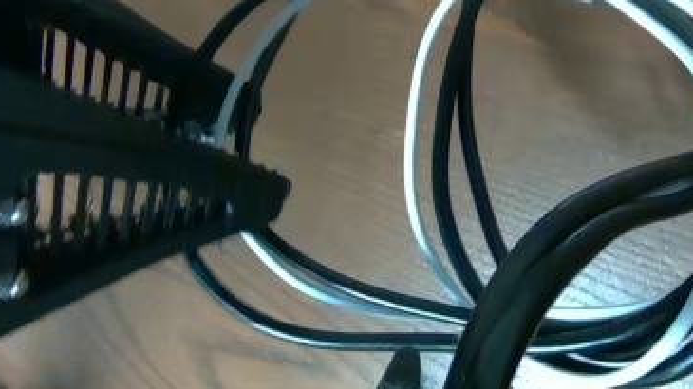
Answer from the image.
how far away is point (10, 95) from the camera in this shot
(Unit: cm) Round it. 12cm, roughly.
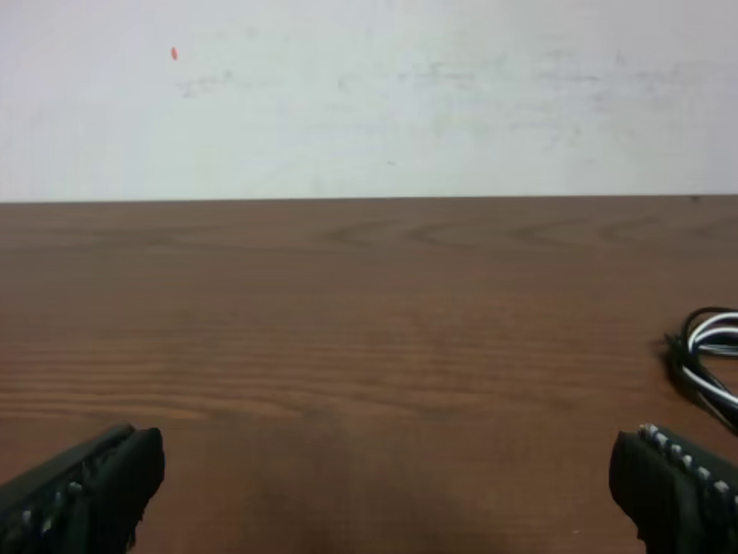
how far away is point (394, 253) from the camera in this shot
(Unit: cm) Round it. 50cm, roughly.
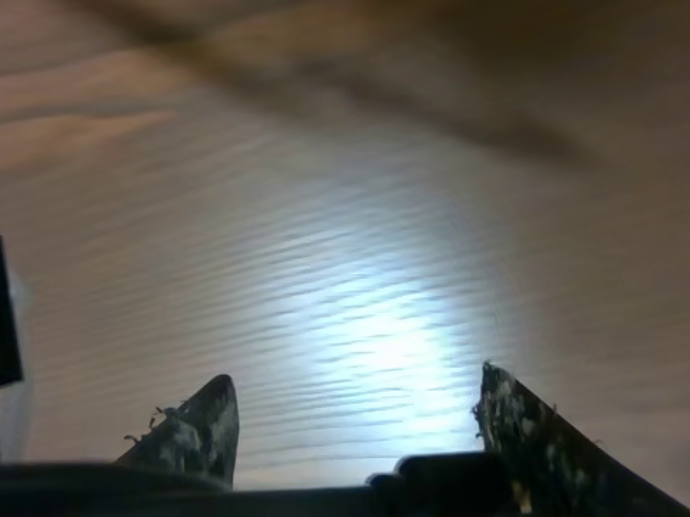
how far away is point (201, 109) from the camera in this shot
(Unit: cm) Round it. 16cm, roughly.
